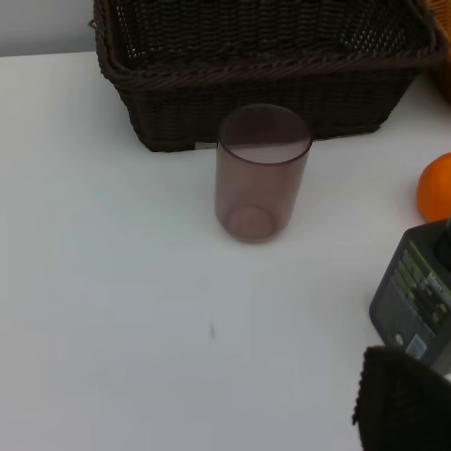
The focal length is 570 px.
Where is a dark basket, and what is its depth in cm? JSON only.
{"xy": [161, 103], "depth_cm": 49.7}
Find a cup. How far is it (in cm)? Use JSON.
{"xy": [261, 174], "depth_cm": 40.8}
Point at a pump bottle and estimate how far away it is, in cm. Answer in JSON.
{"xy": [419, 305], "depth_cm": 36.2}
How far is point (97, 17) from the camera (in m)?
0.550
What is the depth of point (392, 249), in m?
0.474
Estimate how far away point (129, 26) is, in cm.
62.9
